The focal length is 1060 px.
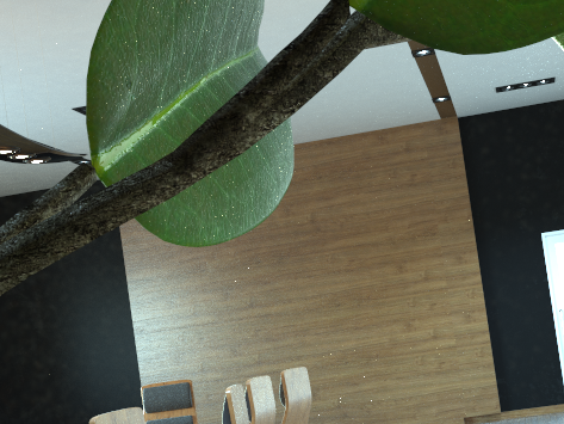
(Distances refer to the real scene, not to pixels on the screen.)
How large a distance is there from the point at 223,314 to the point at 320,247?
1479 mm

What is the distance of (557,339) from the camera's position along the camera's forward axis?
12362 millimetres

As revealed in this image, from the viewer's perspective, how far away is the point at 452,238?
12.7 metres

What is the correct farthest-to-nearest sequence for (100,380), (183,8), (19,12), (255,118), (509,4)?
(100,380) > (19,12) > (183,8) > (255,118) > (509,4)

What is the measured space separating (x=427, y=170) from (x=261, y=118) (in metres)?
12.6

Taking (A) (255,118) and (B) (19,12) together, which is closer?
(A) (255,118)

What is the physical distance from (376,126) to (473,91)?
5.12 ft

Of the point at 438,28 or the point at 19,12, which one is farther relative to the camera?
the point at 19,12

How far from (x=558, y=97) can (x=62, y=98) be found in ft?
19.5

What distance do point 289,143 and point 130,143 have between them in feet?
0.42

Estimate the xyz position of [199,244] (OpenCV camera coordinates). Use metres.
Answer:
(-0.03, 0.01, 0.41)

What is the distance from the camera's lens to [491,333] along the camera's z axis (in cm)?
1256

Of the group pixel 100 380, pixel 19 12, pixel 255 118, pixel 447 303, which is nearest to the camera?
pixel 255 118

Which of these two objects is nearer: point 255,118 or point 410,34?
point 410,34

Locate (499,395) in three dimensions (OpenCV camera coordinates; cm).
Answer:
(262, 221, 1248)

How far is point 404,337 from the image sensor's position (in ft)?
41.7

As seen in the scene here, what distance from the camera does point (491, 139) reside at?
503 inches

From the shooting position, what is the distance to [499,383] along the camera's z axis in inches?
492

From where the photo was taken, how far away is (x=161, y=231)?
1.28ft

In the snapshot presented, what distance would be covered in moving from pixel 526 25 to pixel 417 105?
38.5ft

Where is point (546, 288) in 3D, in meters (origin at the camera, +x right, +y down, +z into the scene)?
(3.18, 0.91, 12.47)

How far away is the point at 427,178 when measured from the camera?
12.8 m

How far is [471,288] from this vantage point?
12.6m
